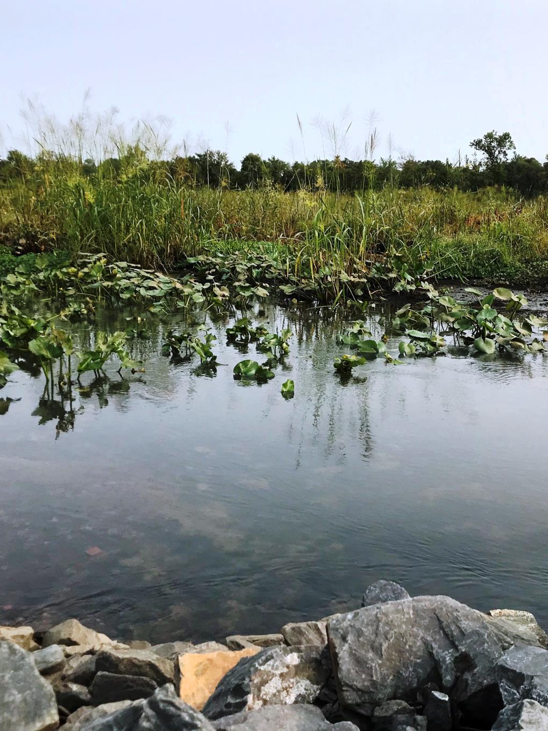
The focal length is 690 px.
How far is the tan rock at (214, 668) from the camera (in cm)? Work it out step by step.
Edge pixels: (193, 708), (256, 646)
Actual size: about 21.2 cm
Apparent size = sqrt((256 - 193)^2 + (708 - 646)^2) = 88 px
Depth = focal length * actual size / apparent size = 690 * 21.2 / 88 = 166.2 cm
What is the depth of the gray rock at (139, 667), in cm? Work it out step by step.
Edge pixels: (96, 655), (175, 672)
Actual size: about 19.3 cm
Apparent size = sqrt((175 - 96)^2 + (672 - 655)^2) = 81 px
Depth = focal length * actual size / apparent size = 690 * 19.3 / 81 = 164.4 cm
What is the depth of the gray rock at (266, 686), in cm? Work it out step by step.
Edge pixels: (211, 695), (329, 674)
Actual size: about 27.4 cm
Apparent size = sqrt((329 - 211)^2 + (695 - 674)^2) = 120 px
Depth = focal length * actual size / apparent size = 690 * 27.4 / 120 = 157.6 cm
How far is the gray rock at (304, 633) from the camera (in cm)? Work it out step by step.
Edge pixels: (280, 633), (326, 633)
Actual size: about 12.1 cm
Apparent size = 326 - 280 = 46 px
Depth = focal length * actual size / apparent size = 690 * 12.1 / 46 = 181.5 cm
